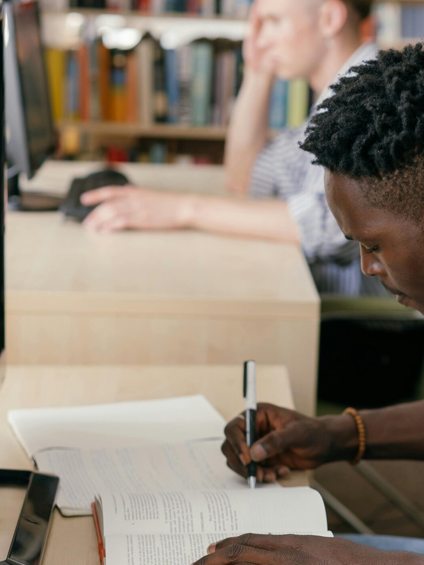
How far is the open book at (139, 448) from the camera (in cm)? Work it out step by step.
Opposite edges: (18, 441), (224, 425)
Actual span ≈ 23.0 cm
Span in the image = √((224 − 18)² + (441 − 425)²) = 207 px
Focal length ≈ 1030 px
Depth = focal length × actual span / span in the image = 1030 × 23.0 / 207 = 114.4 cm
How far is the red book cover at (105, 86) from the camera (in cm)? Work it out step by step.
Opposite edges: (104, 46), (104, 120)
Actual span ≈ 23.9 cm
Span in the image = 120 − 46 = 74 px
Depth = focal length × actual span / span in the image = 1030 × 23.9 / 74 = 332.7 cm
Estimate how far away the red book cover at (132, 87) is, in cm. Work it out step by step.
Opposite edges: (131, 50), (132, 123)
Actual span ≈ 23.8 cm
Span in the image = √((132 − 131)² + (123 − 50)²) = 73 px
Depth = focal length × actual span / span in the image = 1030 × 23.8 / 73 = 335.8 cm
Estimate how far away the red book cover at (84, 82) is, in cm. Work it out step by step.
Opposite edges: (83, 44), (85, 120)
Actual span ≈ 24.4 cm
Span in the image = √((85 − 83)² + (120 − 44)²) = 76 px
Depth = focal length × actual span / span in the image = 1030 × 24.4 / 76 = 330.7 cm
